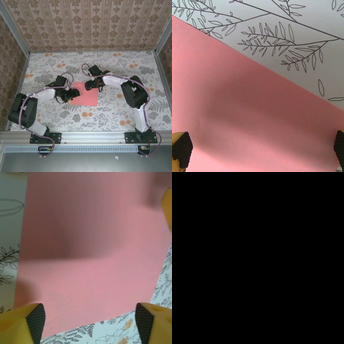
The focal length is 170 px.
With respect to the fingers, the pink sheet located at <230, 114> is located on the left.
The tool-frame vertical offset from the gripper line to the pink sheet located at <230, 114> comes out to 0.007 meters up.
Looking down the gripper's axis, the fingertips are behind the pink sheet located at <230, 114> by 0.012 meters.
